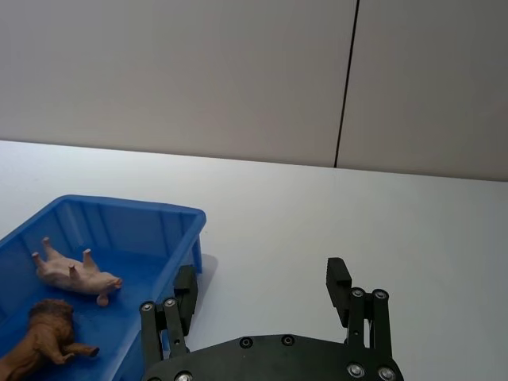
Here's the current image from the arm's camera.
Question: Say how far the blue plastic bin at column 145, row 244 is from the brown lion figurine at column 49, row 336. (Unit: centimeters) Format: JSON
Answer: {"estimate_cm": 13.3}

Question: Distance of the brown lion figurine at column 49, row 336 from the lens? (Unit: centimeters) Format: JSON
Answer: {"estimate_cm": 24.8}

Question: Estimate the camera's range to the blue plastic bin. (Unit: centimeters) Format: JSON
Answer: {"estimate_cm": 36.3}

